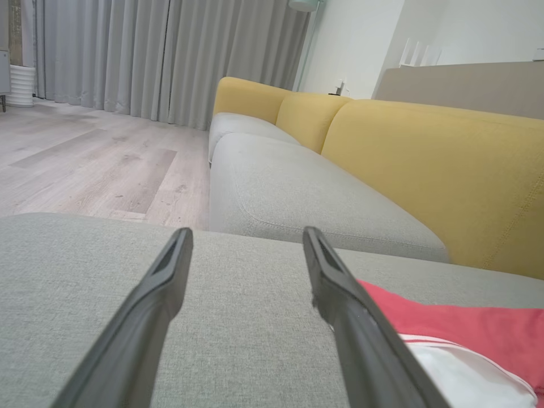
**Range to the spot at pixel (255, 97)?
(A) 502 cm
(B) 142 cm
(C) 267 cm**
C

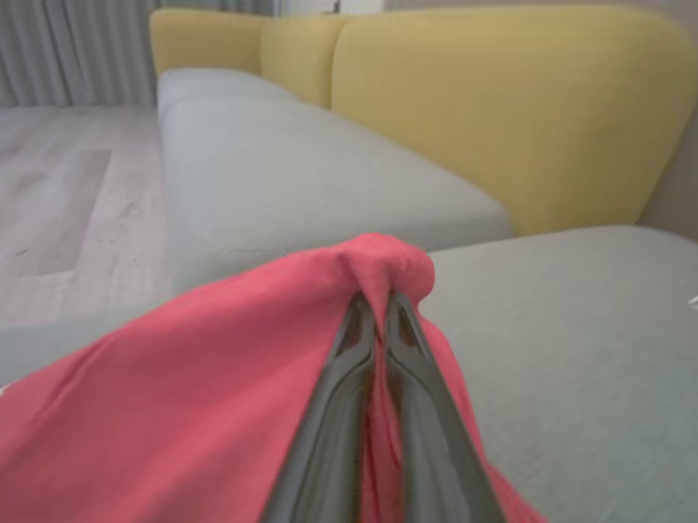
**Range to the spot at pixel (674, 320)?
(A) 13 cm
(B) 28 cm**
B

